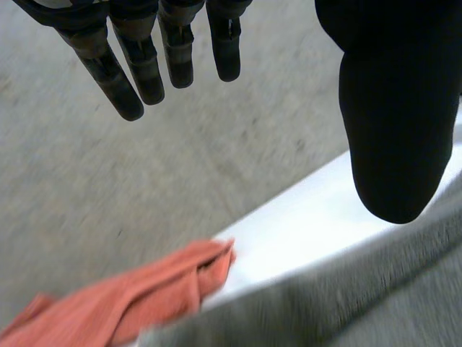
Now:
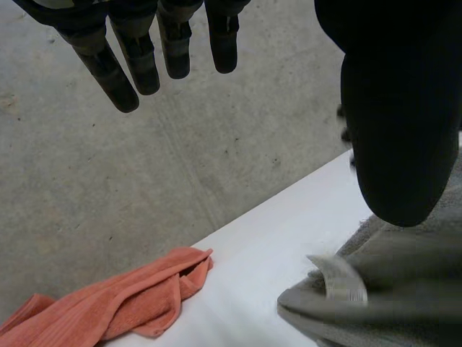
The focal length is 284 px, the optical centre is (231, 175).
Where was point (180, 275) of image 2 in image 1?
[198, 270]
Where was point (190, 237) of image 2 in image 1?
[207, 229]
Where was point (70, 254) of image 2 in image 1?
[76, 251]
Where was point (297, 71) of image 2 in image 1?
[318, 45]
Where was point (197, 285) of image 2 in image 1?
[218, 279]
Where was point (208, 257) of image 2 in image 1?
[229, 249]
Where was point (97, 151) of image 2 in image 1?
[102, 136]
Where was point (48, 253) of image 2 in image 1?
[51, 250]
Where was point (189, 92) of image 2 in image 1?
[200, 69]
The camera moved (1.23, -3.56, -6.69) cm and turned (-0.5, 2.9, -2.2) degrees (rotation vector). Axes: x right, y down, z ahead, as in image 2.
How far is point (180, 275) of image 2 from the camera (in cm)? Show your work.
Match in image 1: (198, 270)
Lens distortion: small
Without the rotation = (198, 270) rotated by (0.5, -2.9, 2.2) degrees = (180, 266)
Parallax in y = 266 - 275 = -9 px, too small to triangulate
Depth by eye ≈ 43.9 cm
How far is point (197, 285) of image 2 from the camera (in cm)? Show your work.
Match in image 1: (218, 279)
Lens distortion: small
Without the rotation = (218, 279) rotated by (0.5, -2.9, 2.2) degrees = (200, 276)
Parallax in y = 276 - 285 = -9 px, too small to triangulate
Depth by eye ≈ 40.2 cm
